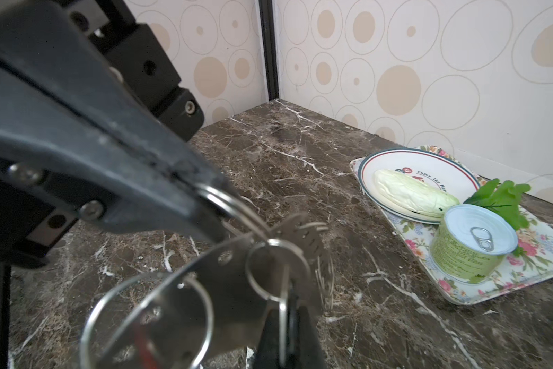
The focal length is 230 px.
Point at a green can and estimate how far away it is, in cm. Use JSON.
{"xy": [475, 237], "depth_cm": 27.6}
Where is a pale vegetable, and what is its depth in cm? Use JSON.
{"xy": [404, 190], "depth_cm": 36.6}
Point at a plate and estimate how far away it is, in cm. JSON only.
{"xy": [427, 166], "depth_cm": 45.9}
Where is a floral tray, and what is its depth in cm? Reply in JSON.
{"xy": [551, 257], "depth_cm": 31.8}
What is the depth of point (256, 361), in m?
0.066
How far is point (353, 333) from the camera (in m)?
0.265
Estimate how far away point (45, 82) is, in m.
0.056
